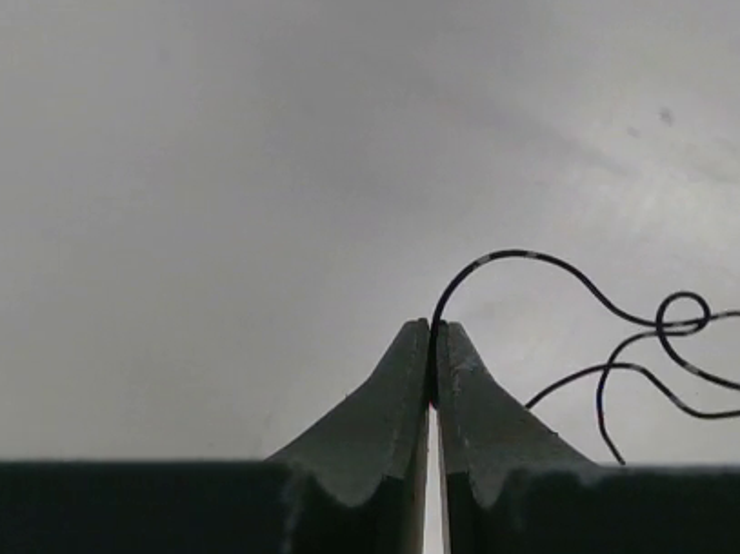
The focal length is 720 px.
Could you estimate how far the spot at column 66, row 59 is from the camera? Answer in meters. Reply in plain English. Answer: From the lens, the spot at column 66, row 59 is about 0.269 m away.
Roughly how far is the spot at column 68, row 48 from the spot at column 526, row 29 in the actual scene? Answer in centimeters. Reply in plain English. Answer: The 3D distance between the spot at column 68, row 48 and the spot at column 526, row 29 comes to 16.6 cm.
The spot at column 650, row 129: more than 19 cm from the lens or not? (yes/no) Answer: yes
